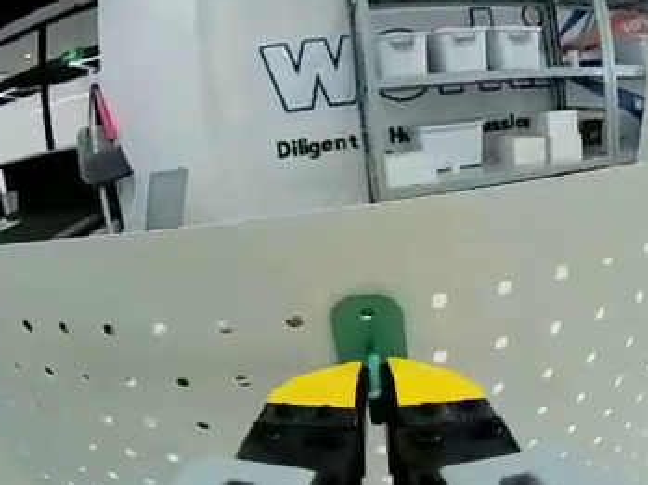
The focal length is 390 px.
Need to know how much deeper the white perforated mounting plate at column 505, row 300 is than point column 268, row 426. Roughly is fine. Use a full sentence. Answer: Subtracting the depth of point column 268, row 426 from that of the white perforated mounting plate at column 505, row 300 gives 6cm.
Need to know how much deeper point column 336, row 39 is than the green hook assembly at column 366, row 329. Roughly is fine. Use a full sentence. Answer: Subtracting the depth of the green hook assembly at column 366, row 329 from that of point column 336, row 39 gives 212cm.
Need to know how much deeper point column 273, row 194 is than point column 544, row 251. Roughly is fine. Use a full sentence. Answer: Subtracting the depth of point column 544, row 251 from that of point column 273, row 194 gives 245cm.
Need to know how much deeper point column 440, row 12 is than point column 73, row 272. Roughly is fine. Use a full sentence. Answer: Subtracting the depth of point column 73, row 272 from that of point column 440, row 12 gives 205cm.
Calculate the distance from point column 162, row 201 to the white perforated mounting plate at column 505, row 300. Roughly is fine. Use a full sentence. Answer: Point column 162, row 201 and the white perforated mounting plate at column 505, row 300 sit about 213cm from each other.
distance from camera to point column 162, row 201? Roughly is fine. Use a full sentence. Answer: Point column 162, row 201 appears at a camera distance of 203cm.
